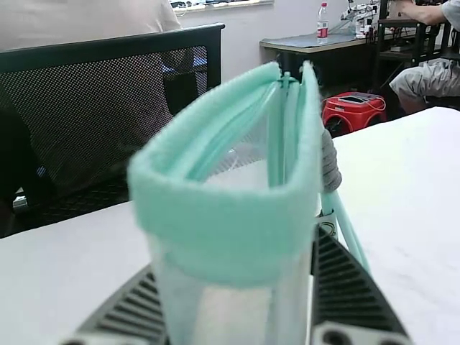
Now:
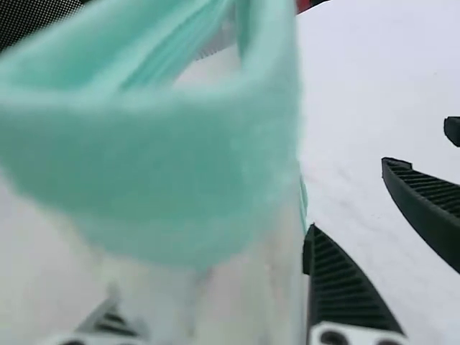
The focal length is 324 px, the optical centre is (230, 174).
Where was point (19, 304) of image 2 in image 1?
hidden
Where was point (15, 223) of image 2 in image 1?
[114, 256]
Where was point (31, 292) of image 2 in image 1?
hidden
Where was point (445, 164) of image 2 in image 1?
out of view
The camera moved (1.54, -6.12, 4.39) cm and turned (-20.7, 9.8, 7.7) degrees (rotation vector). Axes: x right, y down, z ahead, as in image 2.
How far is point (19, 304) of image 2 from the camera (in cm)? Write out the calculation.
Match in image 1: hidden, so can't triangulate
Depth ≈ 24.9 cm
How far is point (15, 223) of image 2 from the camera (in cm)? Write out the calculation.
Match in image 1: (114, 256)
Lens distortion: small
Corrected for the turn = (114, 256) rotated by (20.7, -9.8, -7.7) degrees = (57, 158)
Parallax in y = 158 - 223 = -65 px
Pixels from centre = 158 - 174 = -16 px
Depth = (focal length · move down - pixels from centre · move ahead) / parallax = (324 · (-6.12) - (-16) · 4.39) / (-65) = (-1982.88 - (-70.24)) / (-65) = -1912.64 / (-65) = 29.4 cm
